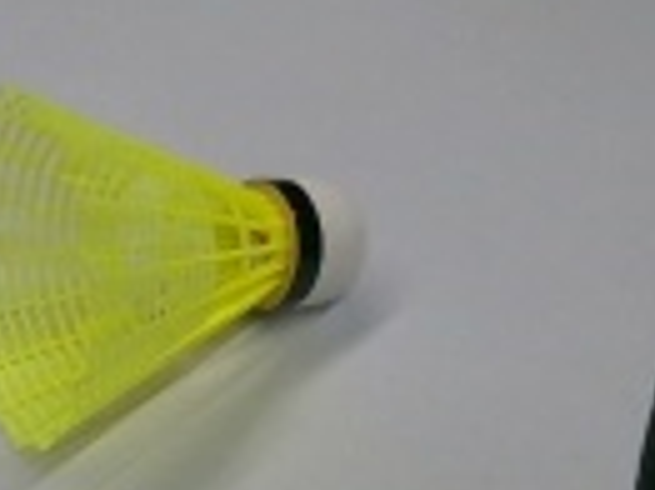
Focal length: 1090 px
Question: Find the distance between pixel (407, 447) and pixel (462, 147).
Options: 8 inches | 4 inches | 6 inches
Answer: 4 inches

Question: What depth would a depth sensor at the camera report for pixel (462, 147)?
Options: 11 inches | 24 inches
Answer: 11 inches

Question: how far away is pixel (407, 447) from the camera in this shot
Options: 8 inches | 17 inches
Answer: 8 inches

Question: From the camera's point of view, is pixel (322, 432) or pixel (177, 87) farther away?
Options: pixel (322, 432) | pixel (177, 87)
Answer: pixel (177, 87)

